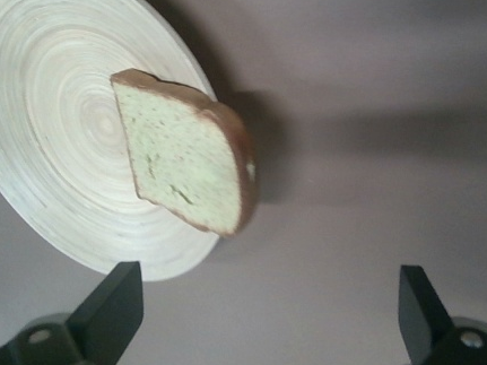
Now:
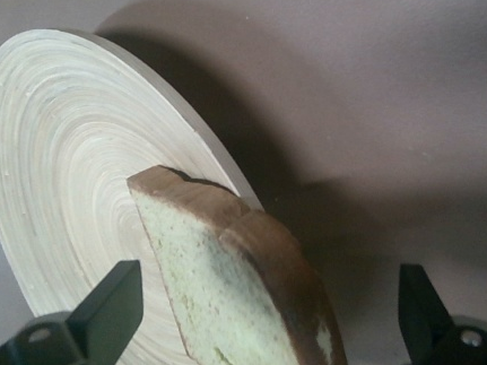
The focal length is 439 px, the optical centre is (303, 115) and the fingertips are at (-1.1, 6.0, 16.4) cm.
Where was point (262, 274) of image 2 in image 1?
[225, 133]
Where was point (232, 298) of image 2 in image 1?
[197, 149]
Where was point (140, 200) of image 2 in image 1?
[122, 90]
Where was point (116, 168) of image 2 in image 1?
[90, 66]
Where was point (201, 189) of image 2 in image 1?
[177, 87]
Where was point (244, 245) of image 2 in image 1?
[216, 118]
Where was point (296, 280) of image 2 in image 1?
[240, 138]
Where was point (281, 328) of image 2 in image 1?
[231, 161]
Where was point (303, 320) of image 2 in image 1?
[241, 157]
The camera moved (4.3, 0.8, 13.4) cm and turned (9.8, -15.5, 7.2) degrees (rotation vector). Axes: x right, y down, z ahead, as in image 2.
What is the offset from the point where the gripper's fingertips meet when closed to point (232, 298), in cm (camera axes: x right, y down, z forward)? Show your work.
In image 1: (197, 149)
Lens distortion: small
Without the rotation = (197, 149) rotated by (-9.8, 15.5, -7.2) degrees = (326, 230)
Disparity in x = 326 - 232 = 94 px
Pixels from centre = 326 - 303 = 23 px
Depth = (focal length × move right - pixels from centre × move ahead) / disparity = (439 × 4.3 - 23 × 13.4) / 94 = (1887.7 - 308.2) / 94 = 1579.5 / 94 = 16.8 cm
Right of the camera = (x - centre x) × depth / focal length = (232 - 303) × 16.8 / 439 = -2.7 cm
Down from the camera = (y - centre y) × depth / focal length = (298 - 115) × 16.8 / 439 = 7.0 cm
From the fingertips = (right, down, depth) - fingertips = (-2.7, 7.0, 16.8) - (-1.1, 6.0, 16.4) = (-1.6, 1.0, 0.4) cm
Between the fingers? maybe
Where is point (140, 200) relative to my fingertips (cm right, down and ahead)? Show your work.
In image 1: (122, 90)
Lens distortion: small
Without the rotation = (122, 90) rotated by (-9.8, 15.5, -7.2) degrees = (252, 179)
Disparity in x = 252 - 140 = 112 px
Pixels from centre = 252 - 303 = -51 px
Depth = (focal length × move right - pixels from centre × move ahead) / disparity = (439 × 4.3 - (-51) × 13.4) / 112 = (1887.7 - (-683.4)) / 112 = 2571.1 / 112 = 23.0 cm
Right of the camera = (x - centre x) × depth / focal length = (140 - 303) × 23.0 / 439 = -8.5 cm
Down from the camera = (y - centre y) × depth / focal length = (200 - 115) × 23.0 / 439 = 4.5 cm
From the fingertips = (right, down, depth) - fingertips = (-8.5, 4.5, 23.0) - (-1.1, 6.0, 16.4) = (-7.4, -1.5, 6.6) cm
Between the fingers? no
